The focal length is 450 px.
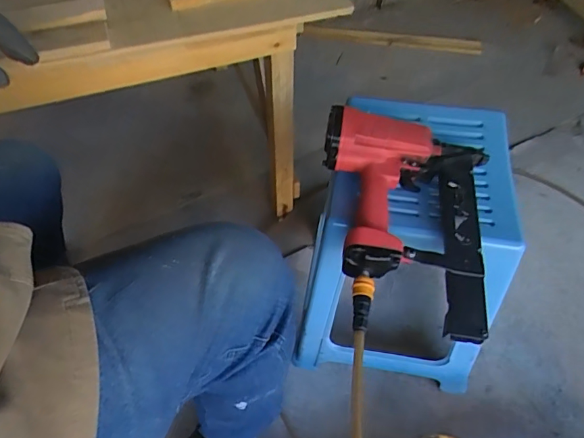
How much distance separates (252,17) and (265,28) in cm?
7.3

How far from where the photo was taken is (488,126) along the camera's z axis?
32.19 inches

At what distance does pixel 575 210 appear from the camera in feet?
4.324

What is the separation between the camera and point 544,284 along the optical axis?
1.129 metres

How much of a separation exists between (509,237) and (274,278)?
35.2 centimetres

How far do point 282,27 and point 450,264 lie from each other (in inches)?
20.97

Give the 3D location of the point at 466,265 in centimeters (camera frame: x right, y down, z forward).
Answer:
(22.0, 5.9, 57.5)

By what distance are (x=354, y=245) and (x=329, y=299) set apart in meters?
0.233

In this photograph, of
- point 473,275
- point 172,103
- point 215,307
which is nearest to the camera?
point 215,307

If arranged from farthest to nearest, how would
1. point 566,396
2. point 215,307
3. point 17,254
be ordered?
point 566,396, point 215,307, point 17,254

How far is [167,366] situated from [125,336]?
0.047m

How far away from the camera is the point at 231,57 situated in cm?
85.4

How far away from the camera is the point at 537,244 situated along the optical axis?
1.195m

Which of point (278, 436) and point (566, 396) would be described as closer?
point (278, 436)

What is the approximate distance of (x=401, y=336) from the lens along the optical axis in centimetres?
107.9

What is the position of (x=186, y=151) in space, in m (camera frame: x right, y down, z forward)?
(-0.367, -0.236, 1.576)

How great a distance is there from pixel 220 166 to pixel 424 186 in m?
0.905

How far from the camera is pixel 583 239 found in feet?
4.061

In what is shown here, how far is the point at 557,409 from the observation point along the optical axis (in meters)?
0.939

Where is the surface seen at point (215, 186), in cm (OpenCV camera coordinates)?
(-23.7, -10.0, 141.5)

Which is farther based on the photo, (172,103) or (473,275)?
(172,103)

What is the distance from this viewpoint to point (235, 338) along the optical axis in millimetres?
483
